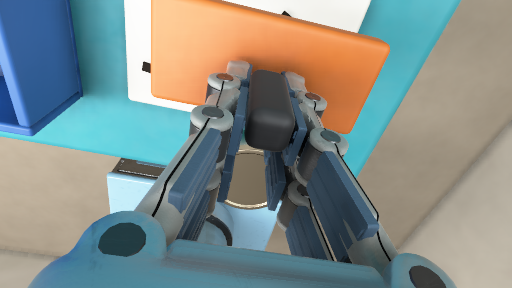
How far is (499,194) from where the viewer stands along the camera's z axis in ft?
3.870

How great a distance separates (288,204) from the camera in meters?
0.115

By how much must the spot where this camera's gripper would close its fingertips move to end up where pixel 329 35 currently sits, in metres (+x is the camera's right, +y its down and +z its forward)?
(0.038, -0.044, -0.005)

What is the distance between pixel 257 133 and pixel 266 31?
2.74 inches

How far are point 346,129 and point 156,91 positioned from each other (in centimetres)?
12.0

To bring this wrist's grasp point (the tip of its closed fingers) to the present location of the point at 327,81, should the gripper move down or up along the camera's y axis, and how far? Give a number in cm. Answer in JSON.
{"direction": "up", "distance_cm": 2.3}

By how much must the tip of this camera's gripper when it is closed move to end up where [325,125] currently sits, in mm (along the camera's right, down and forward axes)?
(44, 1, 25)

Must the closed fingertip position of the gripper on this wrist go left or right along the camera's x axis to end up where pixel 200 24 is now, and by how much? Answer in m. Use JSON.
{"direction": "left", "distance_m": 0.030}

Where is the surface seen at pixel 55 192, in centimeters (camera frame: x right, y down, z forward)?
(-107.6, 26.0, 145.6)

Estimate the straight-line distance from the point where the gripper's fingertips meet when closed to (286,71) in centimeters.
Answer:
3.3

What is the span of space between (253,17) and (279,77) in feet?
0.121

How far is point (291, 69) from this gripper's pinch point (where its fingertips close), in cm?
3.5

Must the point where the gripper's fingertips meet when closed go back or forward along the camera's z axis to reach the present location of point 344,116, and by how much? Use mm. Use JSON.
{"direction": "forward", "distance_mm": 22}

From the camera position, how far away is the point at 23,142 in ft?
4.169

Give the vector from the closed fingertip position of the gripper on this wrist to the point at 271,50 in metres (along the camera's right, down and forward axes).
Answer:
(0.008, -0.038, -0.001)

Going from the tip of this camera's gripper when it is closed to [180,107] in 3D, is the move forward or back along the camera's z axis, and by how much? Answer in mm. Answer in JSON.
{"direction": "forward", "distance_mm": 158}

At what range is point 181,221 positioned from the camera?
0.066 m

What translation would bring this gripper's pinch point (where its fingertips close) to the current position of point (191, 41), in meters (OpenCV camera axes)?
(-0.035, -0.042, -0.004)

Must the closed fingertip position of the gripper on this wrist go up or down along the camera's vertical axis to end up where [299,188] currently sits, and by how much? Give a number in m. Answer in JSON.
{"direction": "down", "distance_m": 0.032}

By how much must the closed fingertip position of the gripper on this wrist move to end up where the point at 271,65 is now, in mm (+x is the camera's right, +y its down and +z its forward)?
(8, -31, 4)
